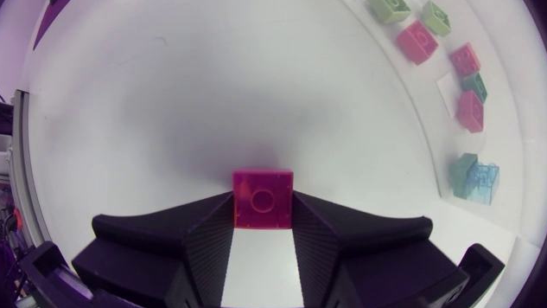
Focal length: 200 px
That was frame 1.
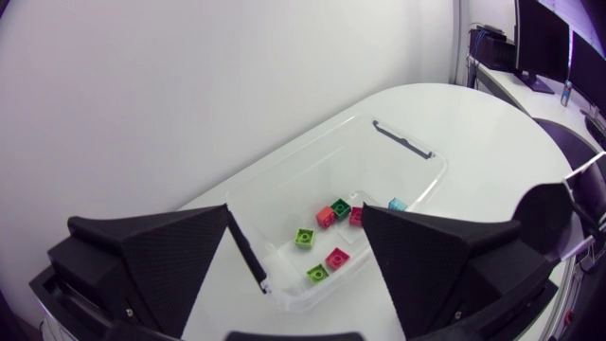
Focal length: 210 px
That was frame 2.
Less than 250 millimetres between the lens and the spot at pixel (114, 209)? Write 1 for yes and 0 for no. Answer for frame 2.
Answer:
0
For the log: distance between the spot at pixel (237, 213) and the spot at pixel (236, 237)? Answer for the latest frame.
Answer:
Approximately 63 millimetres
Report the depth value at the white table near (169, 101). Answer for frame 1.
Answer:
Approximately 129 millimetres
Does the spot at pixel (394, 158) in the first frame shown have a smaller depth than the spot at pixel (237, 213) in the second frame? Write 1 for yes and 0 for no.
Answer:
1
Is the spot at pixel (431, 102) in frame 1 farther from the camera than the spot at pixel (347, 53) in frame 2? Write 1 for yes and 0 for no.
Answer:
0
